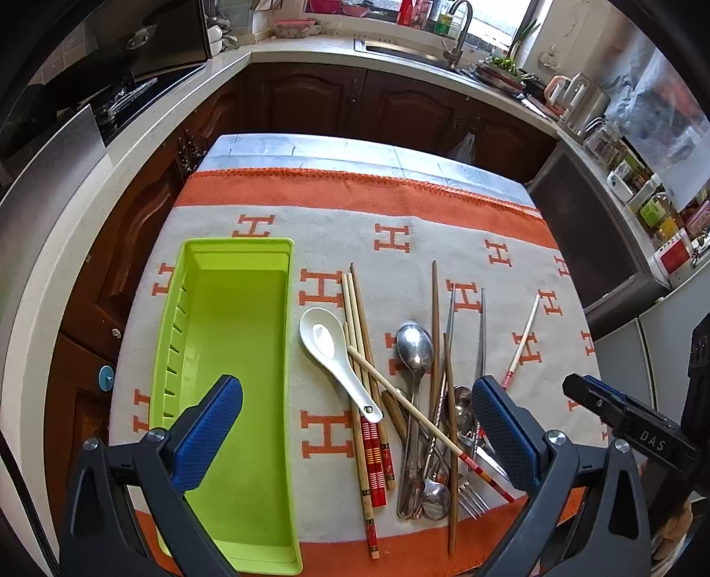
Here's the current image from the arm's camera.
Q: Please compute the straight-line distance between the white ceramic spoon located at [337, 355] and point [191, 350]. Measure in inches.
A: 5.7 inches
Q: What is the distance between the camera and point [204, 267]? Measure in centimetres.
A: Estimated at 26.8 centimetres.
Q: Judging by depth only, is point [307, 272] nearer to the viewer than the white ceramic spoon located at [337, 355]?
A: No
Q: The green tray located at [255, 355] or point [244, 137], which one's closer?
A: The green tray located at [255, 355] is nearer.
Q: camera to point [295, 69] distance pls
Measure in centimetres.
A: About 56.6 centimetres from the camera.
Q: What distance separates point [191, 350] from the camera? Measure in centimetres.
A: About 23.0 centimetres from the camera.
